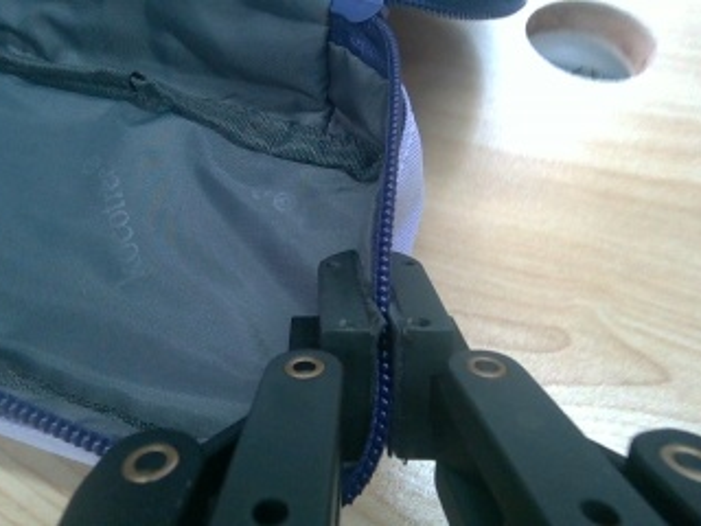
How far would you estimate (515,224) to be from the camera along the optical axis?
149 mm

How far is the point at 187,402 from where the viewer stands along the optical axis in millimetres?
97

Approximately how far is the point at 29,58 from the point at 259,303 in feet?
0.44

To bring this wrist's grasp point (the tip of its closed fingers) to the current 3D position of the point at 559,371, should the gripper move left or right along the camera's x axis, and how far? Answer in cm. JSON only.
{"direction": "right", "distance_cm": 5.2}

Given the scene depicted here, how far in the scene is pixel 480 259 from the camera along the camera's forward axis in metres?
0.14

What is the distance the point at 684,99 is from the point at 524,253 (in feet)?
0.31

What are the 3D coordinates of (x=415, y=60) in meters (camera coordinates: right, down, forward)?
(0.025, -0.078, 0.185)

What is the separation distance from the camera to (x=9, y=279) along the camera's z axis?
11.8 centimetres

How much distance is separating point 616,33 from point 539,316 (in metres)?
0.14

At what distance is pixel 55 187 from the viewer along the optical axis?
5.54 inches

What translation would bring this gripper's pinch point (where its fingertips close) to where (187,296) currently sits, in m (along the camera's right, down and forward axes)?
(-0.044, 0.002, 0.005)

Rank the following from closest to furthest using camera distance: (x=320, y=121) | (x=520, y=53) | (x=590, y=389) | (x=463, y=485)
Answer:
(x=463, y=485) < (x=590, y=389) < (x=320, y=121) < (x=520, y=53)

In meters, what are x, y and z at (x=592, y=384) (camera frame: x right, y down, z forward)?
(0.063, 0.032, 0.126)

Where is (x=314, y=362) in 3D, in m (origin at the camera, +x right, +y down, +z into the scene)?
(-0.006, 0.015, 0.072)

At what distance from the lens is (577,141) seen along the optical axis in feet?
0.55

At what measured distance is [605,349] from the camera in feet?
0.43

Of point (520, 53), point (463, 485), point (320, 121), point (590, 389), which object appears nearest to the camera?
point (463, 485)

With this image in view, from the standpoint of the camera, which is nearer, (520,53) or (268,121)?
(268,121)

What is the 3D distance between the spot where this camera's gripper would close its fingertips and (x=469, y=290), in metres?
0.04

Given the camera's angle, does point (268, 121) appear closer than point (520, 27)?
Yes

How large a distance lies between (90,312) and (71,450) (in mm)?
38

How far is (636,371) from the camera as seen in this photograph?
0.421 ft

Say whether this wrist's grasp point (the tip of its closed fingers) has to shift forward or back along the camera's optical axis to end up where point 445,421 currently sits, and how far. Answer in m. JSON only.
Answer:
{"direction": "back", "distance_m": 0.039}

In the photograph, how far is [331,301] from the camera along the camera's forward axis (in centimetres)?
8.6

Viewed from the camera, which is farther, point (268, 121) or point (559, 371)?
point (268, 121)

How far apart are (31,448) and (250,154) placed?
0.10 metres
